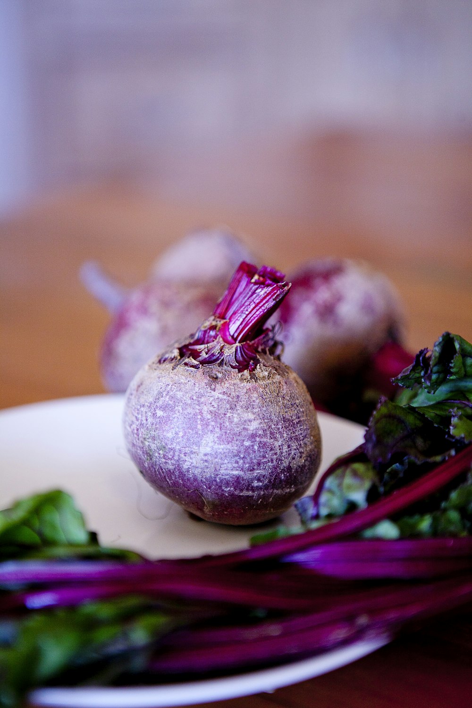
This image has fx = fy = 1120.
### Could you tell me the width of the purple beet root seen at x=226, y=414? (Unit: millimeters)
Roughly 68 millimeters.

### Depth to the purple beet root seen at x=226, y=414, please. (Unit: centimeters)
Roughly 39 centimeters.

